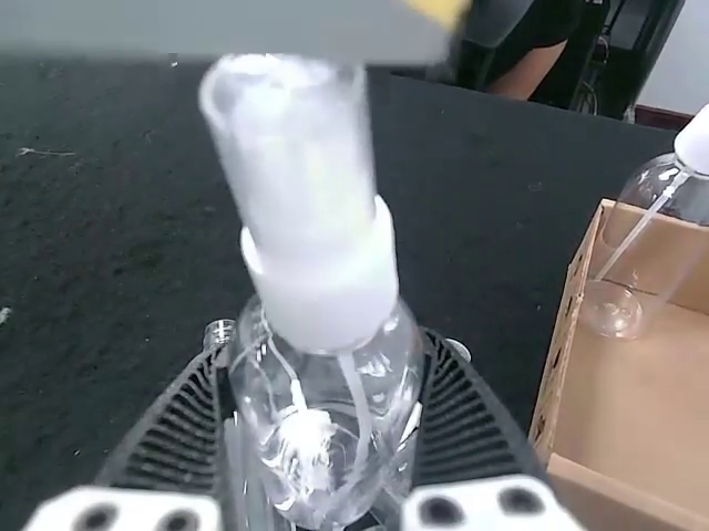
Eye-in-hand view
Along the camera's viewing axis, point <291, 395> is 11 centimeters out.
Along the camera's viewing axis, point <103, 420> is 23 centimeters out.
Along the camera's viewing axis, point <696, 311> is 25 centimeters out.
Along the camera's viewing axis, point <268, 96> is 7 centimeters out.
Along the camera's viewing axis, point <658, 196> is 20 centimeters out.
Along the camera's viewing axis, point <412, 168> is 32 centimeters out.
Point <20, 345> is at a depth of 25 centimeters.
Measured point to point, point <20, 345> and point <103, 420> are 7 centimeters apart.
